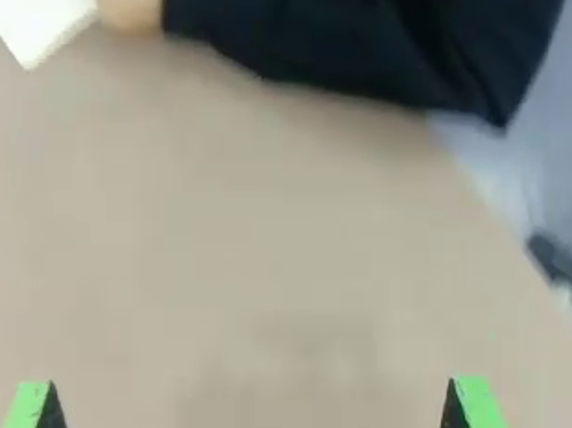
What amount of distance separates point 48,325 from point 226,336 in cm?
13.4

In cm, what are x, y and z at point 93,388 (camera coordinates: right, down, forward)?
(-14.2, 12.7, 46.7)

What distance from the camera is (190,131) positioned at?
51.4cm

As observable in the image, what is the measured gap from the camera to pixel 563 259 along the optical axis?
1.322 m

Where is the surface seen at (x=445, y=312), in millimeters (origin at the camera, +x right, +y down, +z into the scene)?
(119, 73, 488)

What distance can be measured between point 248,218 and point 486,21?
226 millimetres

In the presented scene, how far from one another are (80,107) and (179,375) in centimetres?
22.4

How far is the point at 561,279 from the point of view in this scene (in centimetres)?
131.5

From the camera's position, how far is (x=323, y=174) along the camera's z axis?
0.510m

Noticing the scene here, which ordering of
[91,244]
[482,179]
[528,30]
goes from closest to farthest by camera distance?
[528,30], [91,244], [482,179]

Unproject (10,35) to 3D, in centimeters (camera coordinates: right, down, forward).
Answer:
(-23.7, -15.3, 53.0)

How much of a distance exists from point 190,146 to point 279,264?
11.4 cm

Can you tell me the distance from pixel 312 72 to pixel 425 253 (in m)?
0.160

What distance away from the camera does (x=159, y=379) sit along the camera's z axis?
1.545 ft

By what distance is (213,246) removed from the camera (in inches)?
19.47

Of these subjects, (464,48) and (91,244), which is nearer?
(464,48)

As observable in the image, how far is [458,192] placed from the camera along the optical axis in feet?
1.672

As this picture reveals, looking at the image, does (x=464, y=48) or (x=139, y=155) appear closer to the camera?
(x=464, y=48)

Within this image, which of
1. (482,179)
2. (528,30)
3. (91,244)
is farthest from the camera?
(482,179)

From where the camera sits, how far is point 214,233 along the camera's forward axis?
0.497 metres

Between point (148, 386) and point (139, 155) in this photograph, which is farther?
point (139, 155)

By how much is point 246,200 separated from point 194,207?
39 millimetres

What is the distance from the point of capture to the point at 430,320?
0.486 metres
